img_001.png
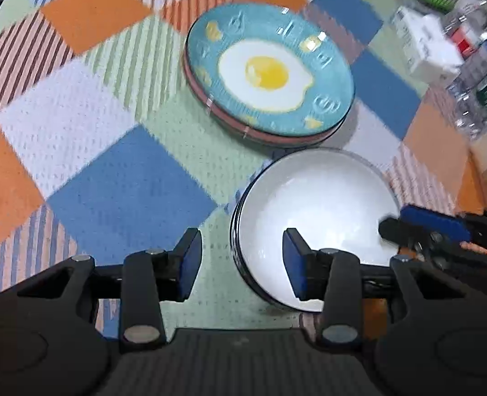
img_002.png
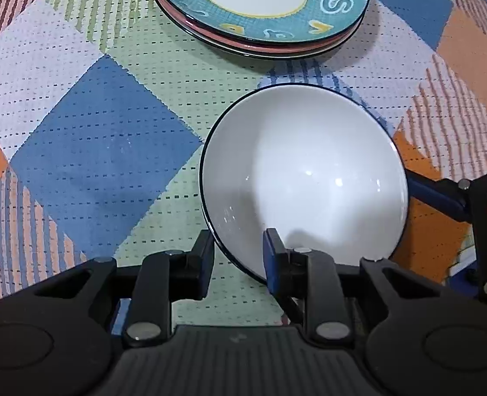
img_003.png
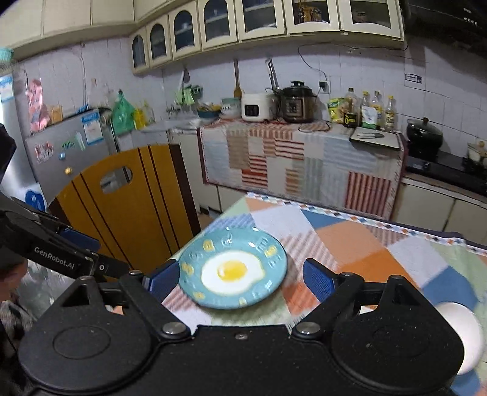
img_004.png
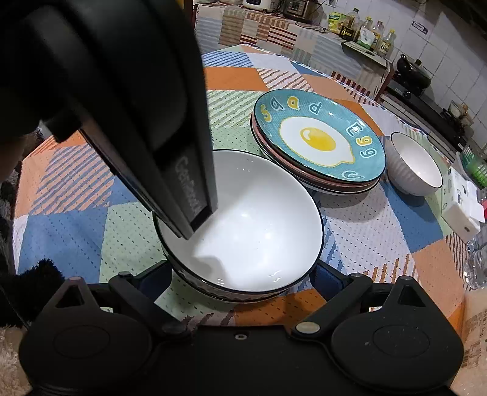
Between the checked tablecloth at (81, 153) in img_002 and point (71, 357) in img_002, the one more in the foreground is point (71, 357) in img_002.
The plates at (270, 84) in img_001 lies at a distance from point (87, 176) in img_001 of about 22.0cm.
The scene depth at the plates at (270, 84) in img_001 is 36.5cm.
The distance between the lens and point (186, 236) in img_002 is 23.1cm.
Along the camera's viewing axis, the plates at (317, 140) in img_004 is 29.7cm out.
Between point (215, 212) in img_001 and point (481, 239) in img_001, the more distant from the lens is point (215, 212) in img_001.
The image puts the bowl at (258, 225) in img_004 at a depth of 15.8cm.
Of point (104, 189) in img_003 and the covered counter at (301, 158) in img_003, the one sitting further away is the covered counter at (301, 158) in img_003.
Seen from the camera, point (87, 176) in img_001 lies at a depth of 29.7cm.
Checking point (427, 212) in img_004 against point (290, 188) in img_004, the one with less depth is point (290, 188) in img_004.
